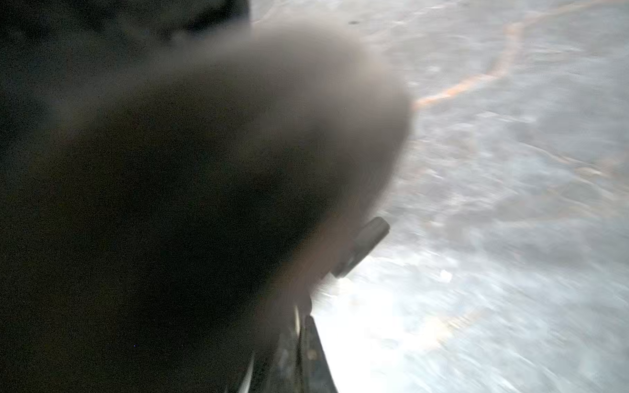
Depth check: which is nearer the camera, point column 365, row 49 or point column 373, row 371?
Point column 373, row 371.

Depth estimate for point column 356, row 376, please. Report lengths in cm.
Around 17.6 cm.

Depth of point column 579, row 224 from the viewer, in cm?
Around 16.3 cm.

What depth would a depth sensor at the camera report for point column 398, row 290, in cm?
Around 18.1 cm.

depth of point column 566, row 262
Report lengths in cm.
Around 16.1 cm.

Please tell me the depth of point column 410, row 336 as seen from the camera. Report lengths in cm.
Around 17.3 cm.

